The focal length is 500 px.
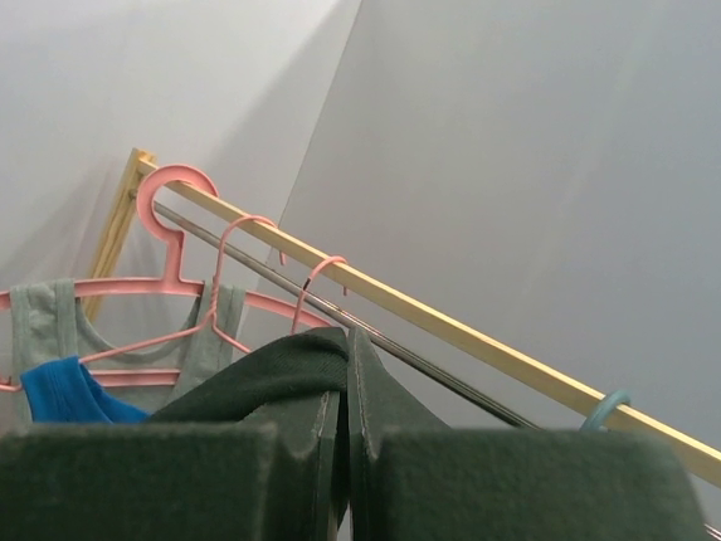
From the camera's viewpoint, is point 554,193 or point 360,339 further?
point 554,193

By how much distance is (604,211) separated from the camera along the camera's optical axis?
0.526 meters

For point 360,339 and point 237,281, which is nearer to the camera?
point 360,339

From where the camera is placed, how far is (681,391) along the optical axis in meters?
0.470

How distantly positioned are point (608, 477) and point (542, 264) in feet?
1.825

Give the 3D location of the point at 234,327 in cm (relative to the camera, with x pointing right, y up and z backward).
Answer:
(-14.1, -6.4, -54.8)

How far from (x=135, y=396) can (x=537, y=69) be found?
1.914 ft

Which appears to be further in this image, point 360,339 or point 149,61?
point 149,61

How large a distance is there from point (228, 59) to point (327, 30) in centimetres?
16.9

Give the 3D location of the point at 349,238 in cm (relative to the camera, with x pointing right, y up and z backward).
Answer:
(-1.6, 4.5, -70.3)

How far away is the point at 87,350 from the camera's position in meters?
0.477

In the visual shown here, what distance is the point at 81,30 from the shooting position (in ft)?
1.576

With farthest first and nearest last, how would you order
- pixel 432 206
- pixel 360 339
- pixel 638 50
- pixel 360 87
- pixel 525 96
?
1. pixel 360 87
2. pixel 432 206
3. pixel 525 96
4. pixel 638 50
5. pixel 360 339

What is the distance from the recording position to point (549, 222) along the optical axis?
1.823 ft

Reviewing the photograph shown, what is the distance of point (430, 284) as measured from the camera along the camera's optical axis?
2.063ft

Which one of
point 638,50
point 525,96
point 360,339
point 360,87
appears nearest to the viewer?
point 360,339

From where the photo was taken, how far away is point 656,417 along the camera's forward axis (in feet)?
1.574

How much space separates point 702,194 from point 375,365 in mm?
499

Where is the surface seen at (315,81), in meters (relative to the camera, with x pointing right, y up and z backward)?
(-0.066, 0.274, -0.717)

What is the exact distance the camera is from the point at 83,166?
0.530 metres

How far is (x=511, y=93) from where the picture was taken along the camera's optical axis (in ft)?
1.943

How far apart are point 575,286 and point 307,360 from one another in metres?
0.488

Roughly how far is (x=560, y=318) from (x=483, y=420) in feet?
0.484
